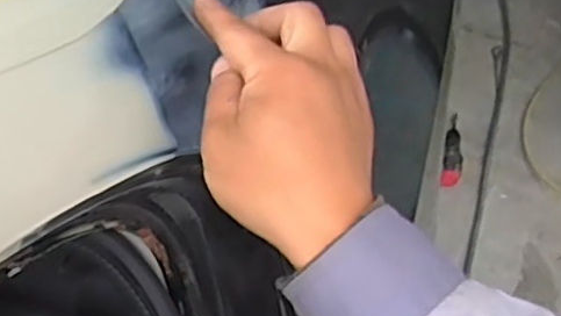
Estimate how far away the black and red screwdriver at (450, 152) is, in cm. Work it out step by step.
Edges: (454, 115), (446, 188)
Physical span across the view ≈ 17.1 cm
Span in pixels = √((454 − 446)² + (188 − 115)²) = 73 px
Focal length ≈ 710 px
Distance = focal length × physical span / span in pixels = 710 × 17.1 / 73 = 166.3 cm
